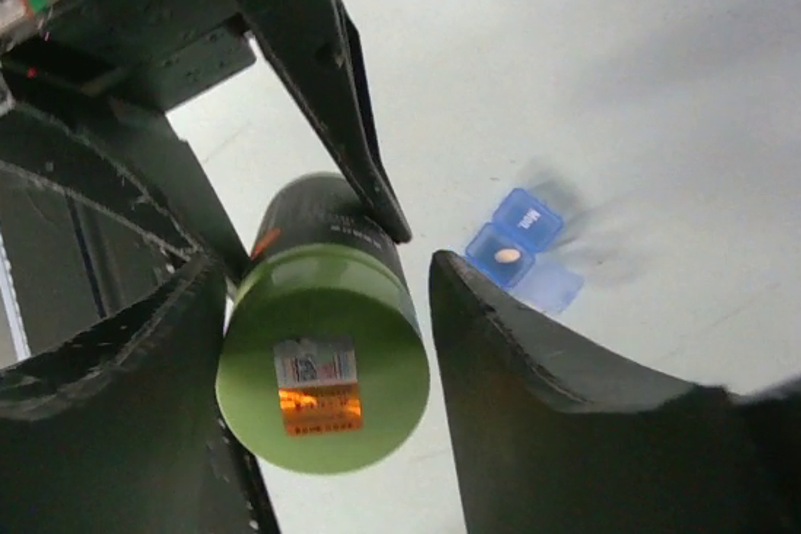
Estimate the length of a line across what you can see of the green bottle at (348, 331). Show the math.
Actual span ≈ 4.3 cm
Opposite edges: (236, 303), (424, 350)
Span in pixels = √((424 - 236)² + (350 - 303)²) = 194 px
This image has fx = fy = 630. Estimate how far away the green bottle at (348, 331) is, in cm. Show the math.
Distance from the camera = focal length × actual span / span in pixels = 630 × 4.3 / 194 = 14.0 cm
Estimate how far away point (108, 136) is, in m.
0.17
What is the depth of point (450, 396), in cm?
12.5
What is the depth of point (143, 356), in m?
0.08
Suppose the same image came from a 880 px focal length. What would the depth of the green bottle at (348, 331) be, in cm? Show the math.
Distance from the camera = focal length × actual span / span in pixels = 880 × 4.3 / 194 = 19.5 cm
